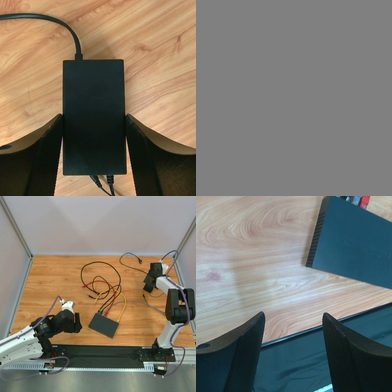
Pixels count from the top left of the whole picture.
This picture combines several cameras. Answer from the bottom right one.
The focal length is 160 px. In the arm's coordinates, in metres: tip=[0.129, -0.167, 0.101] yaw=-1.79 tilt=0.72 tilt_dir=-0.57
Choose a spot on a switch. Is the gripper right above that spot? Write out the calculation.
Switch: at (361, 245)
Spot straight below the gripper: (275, 297)
Gap right in the picture ≈ 0.124 m
Gap up in the picture ≈ 0.078 m
Picture right, in the arm's axes = (cos(yaw), sin(yaw)) = (cos(-1.79), sin(-1.79)) = (-0.217, -0.976)
Picture up, in the arm's axes = (-sin(yaw), cos(yaw)) = (0.976, -0.217)
Move = gap right * picture right + gap up * picture up = 0.124 * (-0.217, -0.976) + 0.078 * (0.976, -0.217) = (0.049, -0.138) m
New position = tip + move = (0.129, -0.167) + (0.049, -0.138) = (0.178, -0.305) m
Distance to move = sqrt(0.049^2 + (-0.138)^2) = 0.146 m
Lined up (within 0.02 m)? 0.146 >= 0.02, so no
